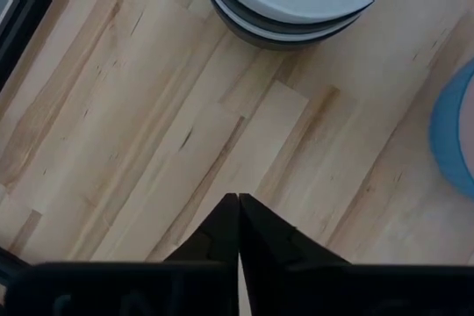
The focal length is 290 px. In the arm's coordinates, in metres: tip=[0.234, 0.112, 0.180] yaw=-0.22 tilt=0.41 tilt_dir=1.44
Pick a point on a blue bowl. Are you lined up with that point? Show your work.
Blue bowl: at (443, 130)
Going straight down, the gripper lands at: (234, 189)
Error right in the image ~ 0.188 m
Error up in the image ~ 0.053 m
Image right, in the arm's axes = (cos(yaw), sin(yaw)) = (cos(-0.22), sin(-0.22)) = (0.976, -0.218)
Image up, in the arm's axes = (-sin(yaw), cos(yaw)) = (0.218, 0.976)
Move = error right * image right + error up * image up = 0.188 * (0.976, -0.218) + 0.053 * (0.218, 0.976) = (0.195, 0.011) m
Goal = tip + move = (0.234, 0.112) + (0.195, 0.011) = (0.429, 0.123) m
Distance to move = sqrt(0.195**2 + 0.011**2) = 0.195 m
Lined up (within 0.02 m)? 0.195 >= 0.02, so no
